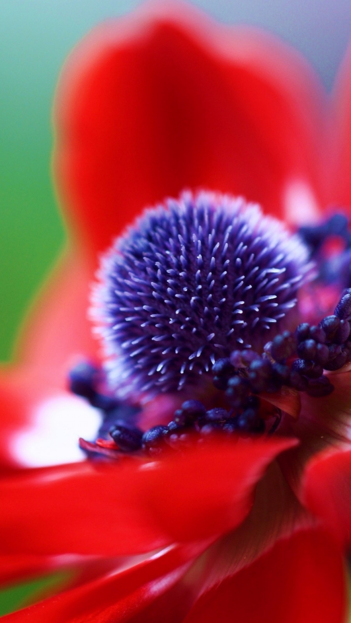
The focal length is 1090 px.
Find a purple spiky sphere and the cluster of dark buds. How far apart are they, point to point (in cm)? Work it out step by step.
Purple spiky sphere: at (194, 289), depth ≈ 6.2 cm
Cluster of dark buds: at (190, 427), depth ≈ 6.0 cm
Offset across the image ≈ 0.8 cm
Depth offset = 6.2 - 6.0 = 0.2 cm
Total distance = √(offset across the image² + depth offset²) = √(0.8² + 0.2²) = 0.8 cm
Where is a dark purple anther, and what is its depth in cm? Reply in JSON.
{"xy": [83, 380], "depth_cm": 7.3}
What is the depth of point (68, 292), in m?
0.089
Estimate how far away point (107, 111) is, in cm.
8.3
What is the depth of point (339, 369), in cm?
6.0
